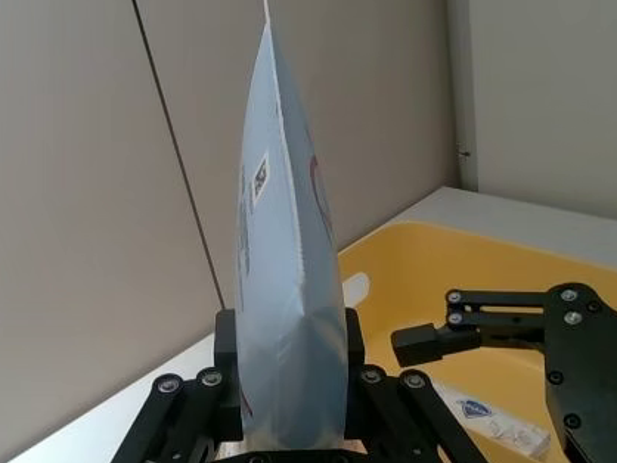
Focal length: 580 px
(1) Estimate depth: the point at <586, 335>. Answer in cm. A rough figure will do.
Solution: 19
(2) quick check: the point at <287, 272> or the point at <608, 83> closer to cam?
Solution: point at <287, 272>
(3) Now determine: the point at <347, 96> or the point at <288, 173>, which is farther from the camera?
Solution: point at <347, 96>
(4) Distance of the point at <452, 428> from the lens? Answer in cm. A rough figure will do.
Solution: 14
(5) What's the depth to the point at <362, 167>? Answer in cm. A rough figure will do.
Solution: 81
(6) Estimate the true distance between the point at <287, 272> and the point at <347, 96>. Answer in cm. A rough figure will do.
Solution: 65
